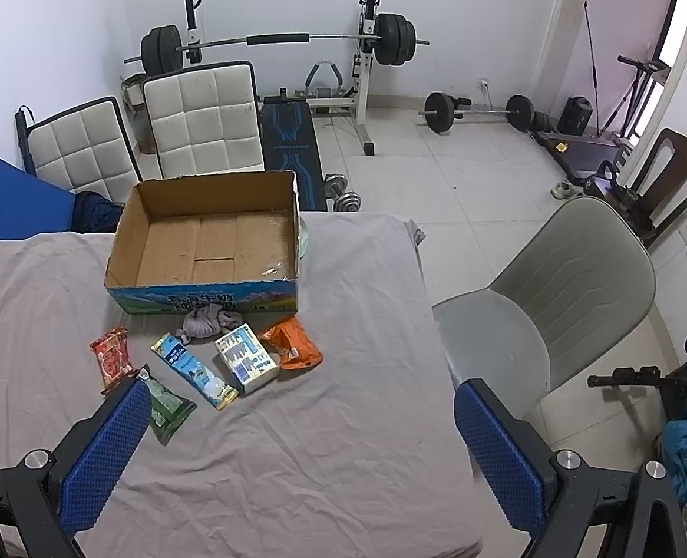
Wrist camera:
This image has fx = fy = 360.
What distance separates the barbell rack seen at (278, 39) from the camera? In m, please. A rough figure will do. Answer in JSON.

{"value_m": 1.6}

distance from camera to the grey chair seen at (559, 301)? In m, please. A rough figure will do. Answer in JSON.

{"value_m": 0.9}

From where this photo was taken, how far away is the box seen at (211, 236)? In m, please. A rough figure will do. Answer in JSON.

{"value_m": 0.7}

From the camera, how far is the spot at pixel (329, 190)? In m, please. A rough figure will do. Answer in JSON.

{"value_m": 1.8}

